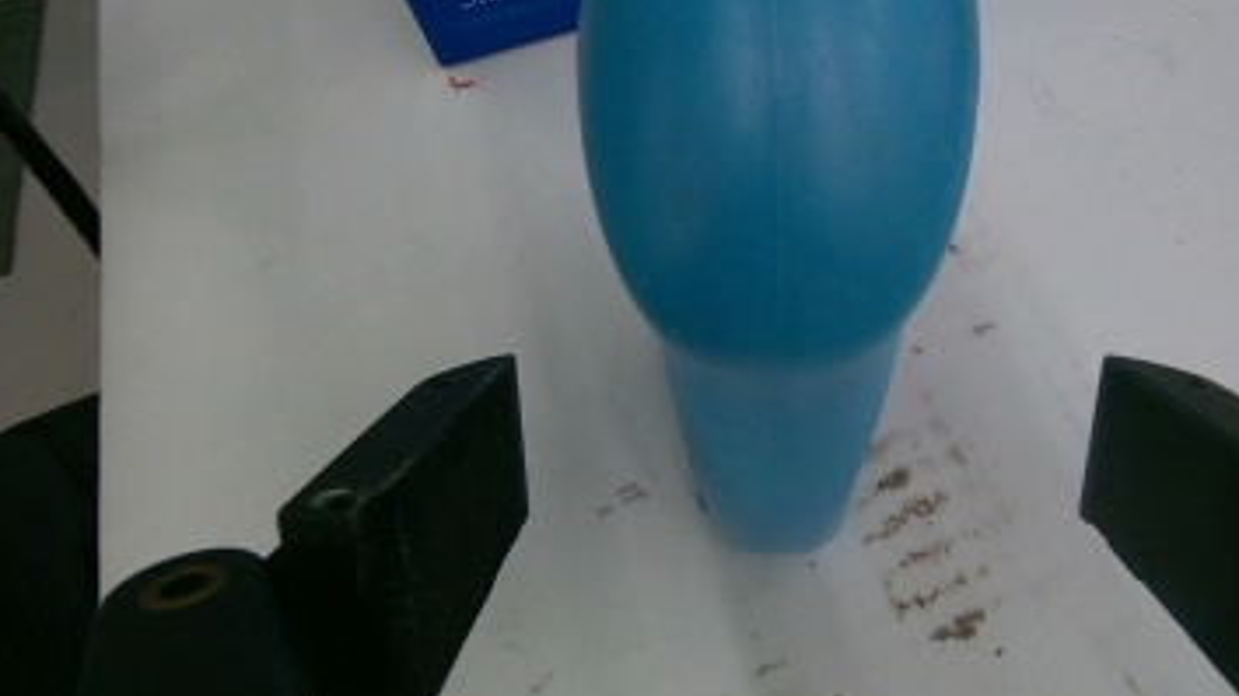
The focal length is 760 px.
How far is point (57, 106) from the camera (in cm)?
123.8
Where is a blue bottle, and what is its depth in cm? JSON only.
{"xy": [782, 57], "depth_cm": 8.2}
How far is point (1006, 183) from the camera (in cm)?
27.5
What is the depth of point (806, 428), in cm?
13.0
